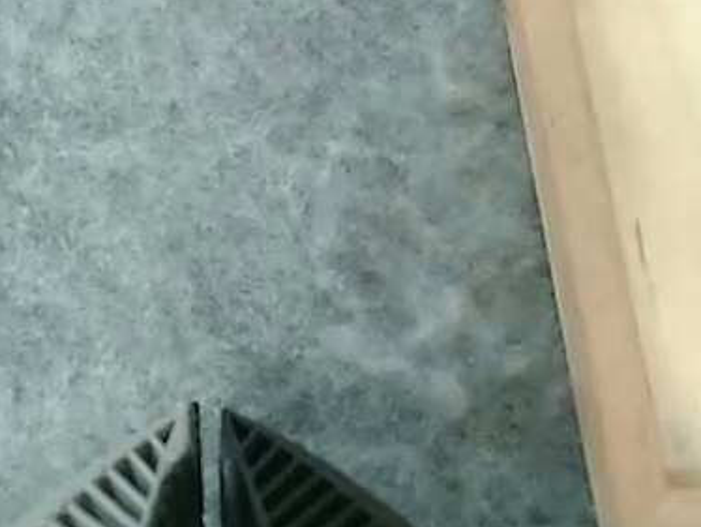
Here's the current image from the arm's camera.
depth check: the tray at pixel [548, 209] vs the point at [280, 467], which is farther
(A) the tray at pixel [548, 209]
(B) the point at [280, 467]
A
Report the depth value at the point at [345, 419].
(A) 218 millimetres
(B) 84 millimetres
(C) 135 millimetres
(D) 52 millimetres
C
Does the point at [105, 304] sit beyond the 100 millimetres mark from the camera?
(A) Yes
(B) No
A
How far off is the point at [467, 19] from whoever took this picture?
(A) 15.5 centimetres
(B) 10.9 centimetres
A
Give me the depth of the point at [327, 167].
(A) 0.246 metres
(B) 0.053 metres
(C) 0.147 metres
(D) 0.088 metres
C
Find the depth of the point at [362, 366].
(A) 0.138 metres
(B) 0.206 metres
A
